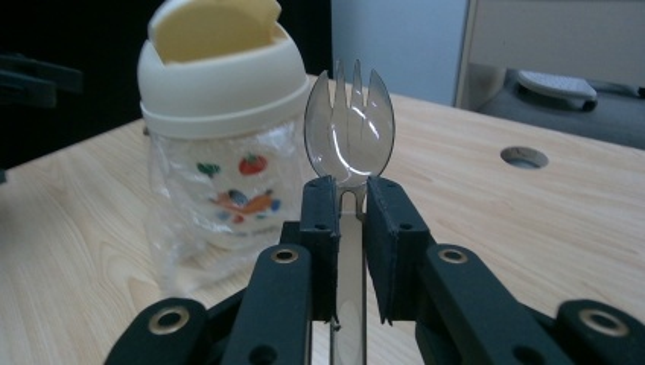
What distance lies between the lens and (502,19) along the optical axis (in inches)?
50.96

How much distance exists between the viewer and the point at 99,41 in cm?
108.7

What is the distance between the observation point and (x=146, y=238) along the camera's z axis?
0.334 meters

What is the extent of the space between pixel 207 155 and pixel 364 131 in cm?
17.7

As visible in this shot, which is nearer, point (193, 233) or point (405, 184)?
point (193, 233)

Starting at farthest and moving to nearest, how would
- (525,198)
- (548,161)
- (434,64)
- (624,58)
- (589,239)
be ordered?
(434,64)
(624,58)
(548,161)
(525,198)
(589,239)

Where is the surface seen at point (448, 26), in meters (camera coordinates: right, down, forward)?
(0.550, -0.679, 1.435)

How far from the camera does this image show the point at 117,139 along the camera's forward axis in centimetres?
52.9

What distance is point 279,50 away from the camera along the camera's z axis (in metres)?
0.242

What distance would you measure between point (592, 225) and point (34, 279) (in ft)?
1.668

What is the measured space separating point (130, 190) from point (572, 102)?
2083mm

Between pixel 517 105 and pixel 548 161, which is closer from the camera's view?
pixel 548 161

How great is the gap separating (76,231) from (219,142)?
0.238m

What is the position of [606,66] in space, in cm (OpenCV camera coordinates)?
(99.4, -40.6, 114.8)

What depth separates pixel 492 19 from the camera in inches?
51.95

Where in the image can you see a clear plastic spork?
(349, 130)

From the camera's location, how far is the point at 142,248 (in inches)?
12.72

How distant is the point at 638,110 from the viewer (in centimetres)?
159.6
